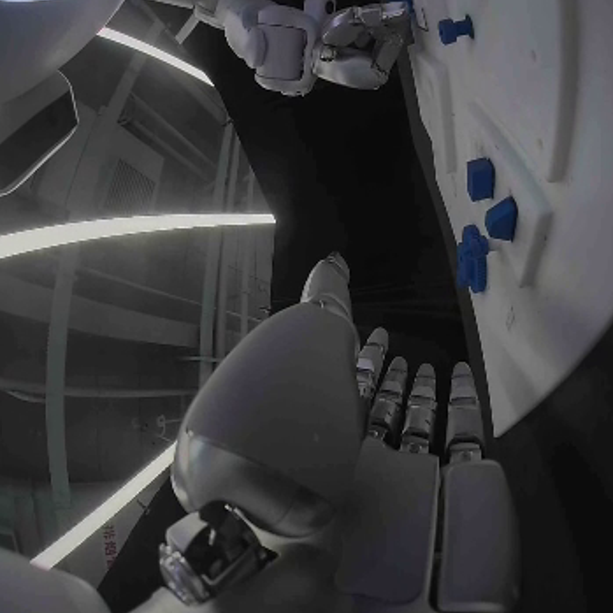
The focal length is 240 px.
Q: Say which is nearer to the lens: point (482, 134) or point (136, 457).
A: point (482, 134)
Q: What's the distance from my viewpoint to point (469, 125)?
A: 0.13m
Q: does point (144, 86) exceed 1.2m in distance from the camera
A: yes
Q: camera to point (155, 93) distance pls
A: 2.01m
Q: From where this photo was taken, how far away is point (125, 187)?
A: 1.88m
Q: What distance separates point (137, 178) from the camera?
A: 2.00m
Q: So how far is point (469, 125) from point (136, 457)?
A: 3.05m
